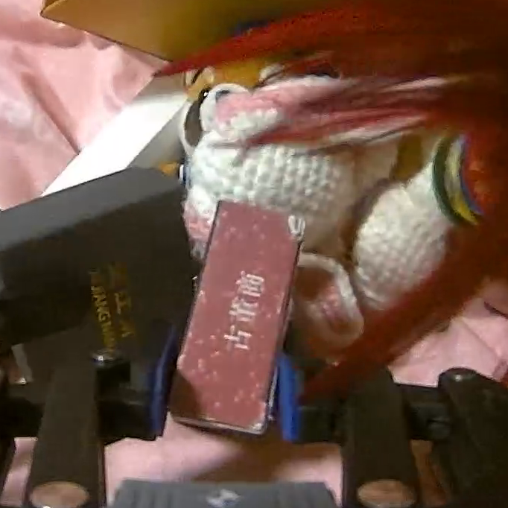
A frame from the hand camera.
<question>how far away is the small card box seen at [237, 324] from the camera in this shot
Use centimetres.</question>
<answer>It's 12.7 centimetres away.</answer>
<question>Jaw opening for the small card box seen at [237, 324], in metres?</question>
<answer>Around 0.022 metres across.</answer>
